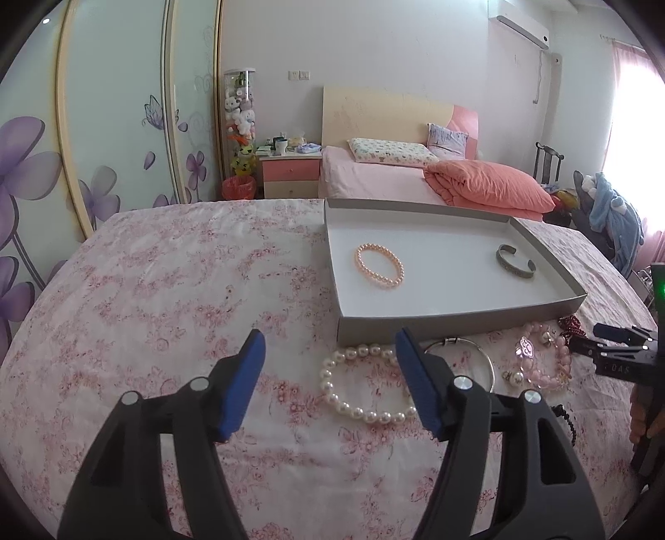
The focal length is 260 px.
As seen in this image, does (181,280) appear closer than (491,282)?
Yes

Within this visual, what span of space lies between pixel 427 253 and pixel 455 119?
7.535 ft

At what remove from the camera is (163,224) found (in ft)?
1.102

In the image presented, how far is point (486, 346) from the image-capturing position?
0.192 m

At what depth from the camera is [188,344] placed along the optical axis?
7.03 inches

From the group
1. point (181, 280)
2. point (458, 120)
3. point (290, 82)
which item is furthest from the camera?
point (458, 120)

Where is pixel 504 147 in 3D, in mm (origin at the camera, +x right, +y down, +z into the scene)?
(1896, -1353, 2079)

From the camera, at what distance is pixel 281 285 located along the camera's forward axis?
24.5cm

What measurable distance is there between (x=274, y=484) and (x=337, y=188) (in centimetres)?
131.4

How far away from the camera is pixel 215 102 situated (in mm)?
1581

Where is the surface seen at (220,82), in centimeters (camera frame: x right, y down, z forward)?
(-90.6, -153.3, 150.4)

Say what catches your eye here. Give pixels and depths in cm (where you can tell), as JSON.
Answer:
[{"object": "dark red bead string", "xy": [572, 324]}, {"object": "thin silver bangle", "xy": [491, 366]}, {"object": "silver cuff", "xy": [515, 262], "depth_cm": 30.0}, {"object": "pink pearl bracelet", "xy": [379, 266]}, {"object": "orange pillow", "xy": [486, 183], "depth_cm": 103.6}, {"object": "pink bead bracelet", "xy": [540, 378]}]

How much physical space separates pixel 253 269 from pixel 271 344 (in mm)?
98

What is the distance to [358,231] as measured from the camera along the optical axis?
325 mm

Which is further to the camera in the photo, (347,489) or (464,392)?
(347,489)

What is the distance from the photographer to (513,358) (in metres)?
0.180

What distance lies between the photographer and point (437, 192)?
4.383 feet

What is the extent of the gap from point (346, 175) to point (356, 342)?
140.0 centimetres
